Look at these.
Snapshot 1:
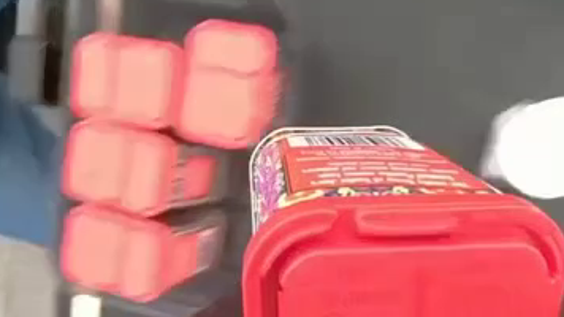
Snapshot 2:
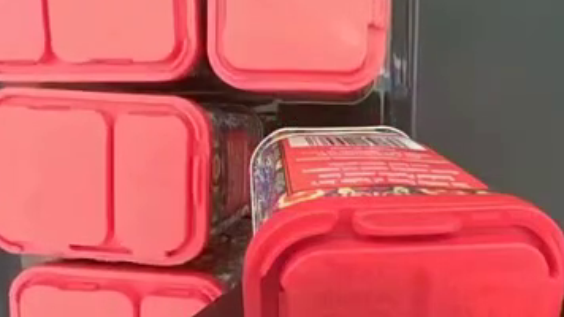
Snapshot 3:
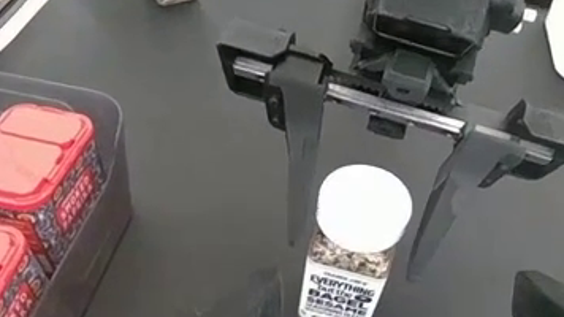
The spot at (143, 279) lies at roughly 0.33 meters from the camera.
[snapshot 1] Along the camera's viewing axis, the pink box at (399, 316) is 0.07 meters out.
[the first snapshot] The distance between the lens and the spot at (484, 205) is 0.07 meters.
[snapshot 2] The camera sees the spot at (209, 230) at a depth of 0.15 meters.
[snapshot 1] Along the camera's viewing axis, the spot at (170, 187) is 0.31 meters out.
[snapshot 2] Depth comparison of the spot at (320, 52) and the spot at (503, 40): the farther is the spot at (503, 40).
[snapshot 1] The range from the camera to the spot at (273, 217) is 0.07 meters.
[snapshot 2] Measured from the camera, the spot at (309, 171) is 0.09 meters away.
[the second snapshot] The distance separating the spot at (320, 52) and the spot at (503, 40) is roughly 0.11 meters.
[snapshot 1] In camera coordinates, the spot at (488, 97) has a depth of 0.33 meters.
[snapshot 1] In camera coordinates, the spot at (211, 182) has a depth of 0.36 meters.
